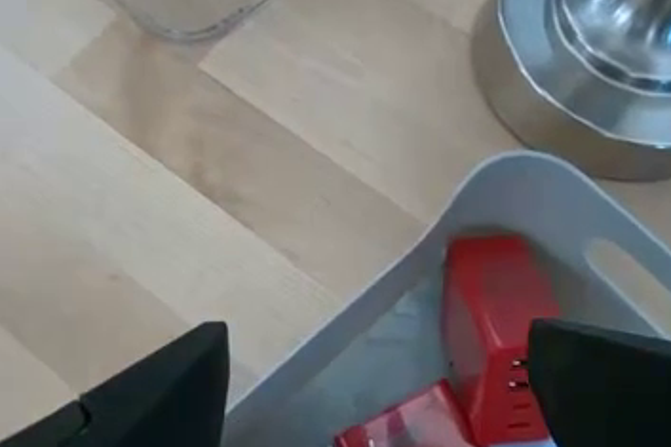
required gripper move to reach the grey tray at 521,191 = right: 0.05 metres, up: 0.00 metres, forward: 0.09 metres
